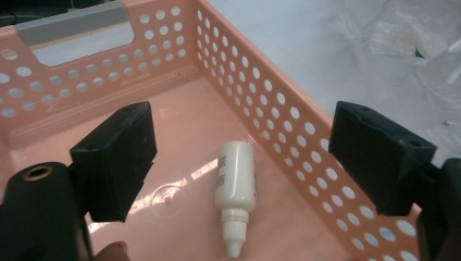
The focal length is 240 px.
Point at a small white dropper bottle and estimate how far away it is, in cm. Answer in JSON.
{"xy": [235, 182], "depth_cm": 17.5}
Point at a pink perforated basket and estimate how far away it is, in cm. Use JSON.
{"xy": [261, 103], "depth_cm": 19.6}
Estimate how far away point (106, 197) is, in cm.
7.2
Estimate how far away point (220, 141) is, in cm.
22.6
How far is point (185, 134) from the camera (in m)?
0.228
